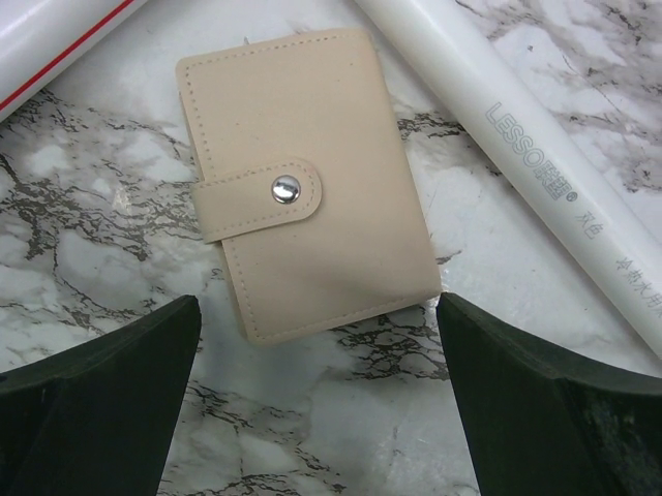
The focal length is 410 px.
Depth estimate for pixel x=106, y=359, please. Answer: About 8.8cm.
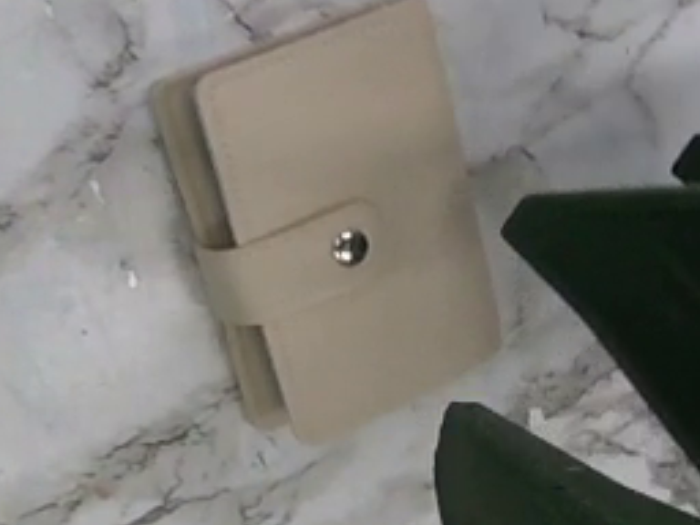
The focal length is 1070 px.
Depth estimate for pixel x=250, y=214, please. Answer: About 27.2cm.
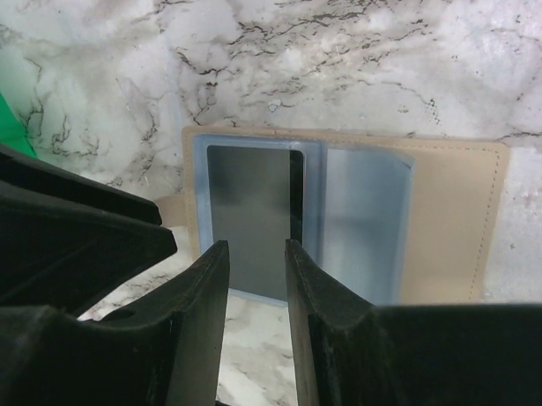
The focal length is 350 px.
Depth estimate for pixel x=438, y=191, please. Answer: About 15.2cm.
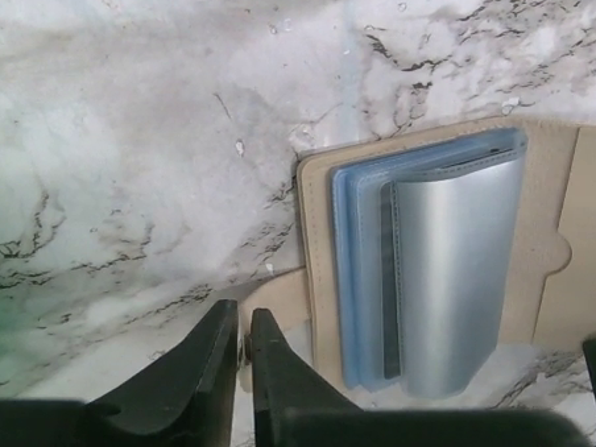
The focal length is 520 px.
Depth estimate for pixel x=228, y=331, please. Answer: About 13.2cm.
